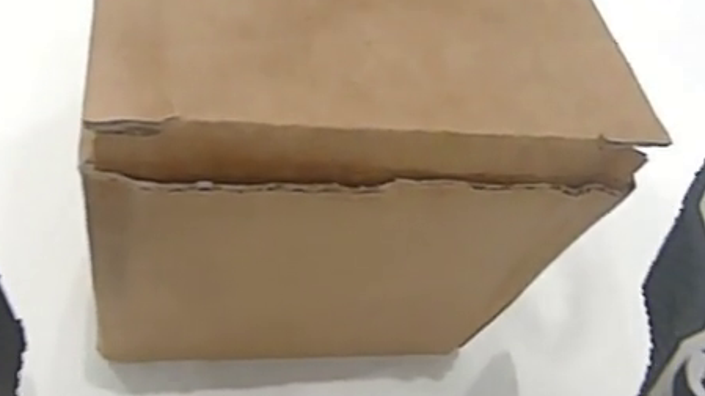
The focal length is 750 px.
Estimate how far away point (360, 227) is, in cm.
12.5
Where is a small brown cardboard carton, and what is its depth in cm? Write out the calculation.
Pixel: (363, 98)
Edge pixels: (86, 77), (666, 138)
Apparent size = √((666 − 86)² + (138 − 77)²) = 583 px
Physical size ≈ 8.7 cm
Distance from the camera = focal length × physical size ÷ apparent size = 750 × 8.7 ÷ 583 = 11.2 cm
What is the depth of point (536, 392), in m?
0.18
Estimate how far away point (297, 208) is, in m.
0.12
